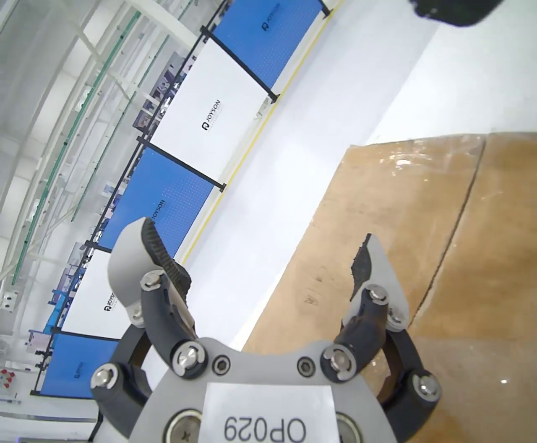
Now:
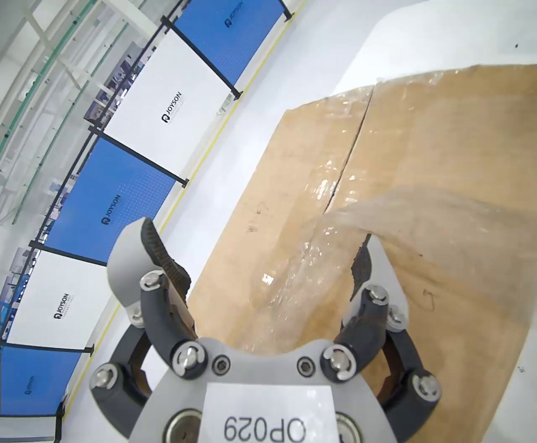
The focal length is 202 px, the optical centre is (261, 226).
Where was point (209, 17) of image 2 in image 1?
[247, 22]
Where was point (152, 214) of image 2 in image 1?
[192, 218]
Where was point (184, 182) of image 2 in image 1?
[222, 186]
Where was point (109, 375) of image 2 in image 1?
on the gripper
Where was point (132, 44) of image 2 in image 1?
[174, 54]
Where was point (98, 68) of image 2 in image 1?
[144, 79]
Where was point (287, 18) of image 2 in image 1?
[325, 15]
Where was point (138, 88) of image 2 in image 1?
[181, 98]
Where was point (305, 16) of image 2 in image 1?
[345, 13]
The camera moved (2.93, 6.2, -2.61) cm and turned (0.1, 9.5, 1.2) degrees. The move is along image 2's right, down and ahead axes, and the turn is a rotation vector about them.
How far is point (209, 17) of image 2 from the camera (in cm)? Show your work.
In image 1: (247, 22)
Lens distortion: too large to triangulate
Depth ≈ 220.9 cm
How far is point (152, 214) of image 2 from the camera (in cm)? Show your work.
In image 1: (192, 218)
Lens distortion: small
Without the rotation = (192, 218) rotated by (-0.1, -9.5, -1.2) degrees = (152, 220)
Parallax in y = 220 − 214 = 6 px, too small to triangulate
Depth ≈ 266.5 cm
